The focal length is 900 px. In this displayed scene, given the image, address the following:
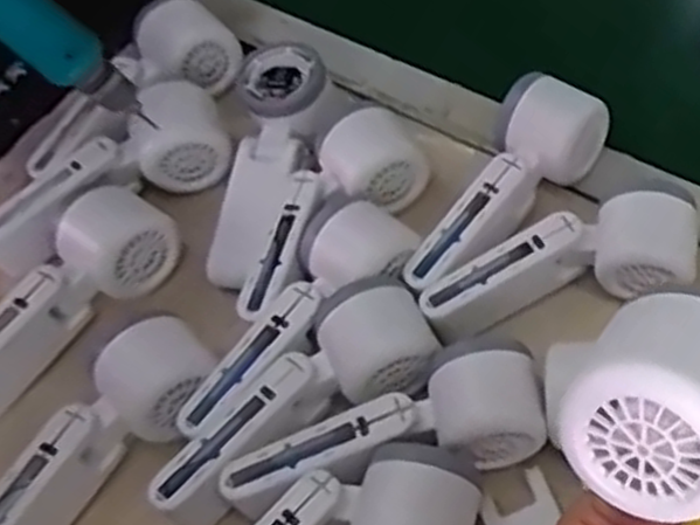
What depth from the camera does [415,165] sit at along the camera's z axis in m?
0.575

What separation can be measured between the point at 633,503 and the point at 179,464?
10.92 inches

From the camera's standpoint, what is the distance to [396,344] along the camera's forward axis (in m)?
0.493

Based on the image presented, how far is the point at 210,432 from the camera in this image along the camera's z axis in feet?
1.601

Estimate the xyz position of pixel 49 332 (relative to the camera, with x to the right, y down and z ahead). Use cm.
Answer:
(-16.7, 4.1, 56.7)

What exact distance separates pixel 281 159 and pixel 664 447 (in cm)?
39.3

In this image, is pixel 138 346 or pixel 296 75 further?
pixel 296 75

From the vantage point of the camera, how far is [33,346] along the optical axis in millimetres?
564

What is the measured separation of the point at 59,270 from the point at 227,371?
0.124 meters

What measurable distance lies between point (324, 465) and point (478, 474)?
8.0 centimetres

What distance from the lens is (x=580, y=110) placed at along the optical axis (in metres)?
0.540

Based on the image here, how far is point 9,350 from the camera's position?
55.4cm

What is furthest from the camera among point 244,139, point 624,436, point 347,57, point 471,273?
point 347,57

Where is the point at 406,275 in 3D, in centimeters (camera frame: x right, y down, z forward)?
(3.3, 0.7, 52.0)

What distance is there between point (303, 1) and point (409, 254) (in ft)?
2.099

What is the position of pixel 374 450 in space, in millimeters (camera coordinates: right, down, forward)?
(13, 95, 458)

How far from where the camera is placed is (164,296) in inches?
23.75

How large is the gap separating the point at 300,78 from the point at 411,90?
110 millimetres

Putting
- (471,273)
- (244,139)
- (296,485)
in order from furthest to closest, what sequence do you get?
(244,139)
(471,273)
(296,485)

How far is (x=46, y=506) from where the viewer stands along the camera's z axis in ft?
1.624

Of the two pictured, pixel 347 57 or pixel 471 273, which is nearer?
pixel 471 273

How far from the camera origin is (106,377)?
518 mm

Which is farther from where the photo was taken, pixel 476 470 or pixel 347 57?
pixel 347 57
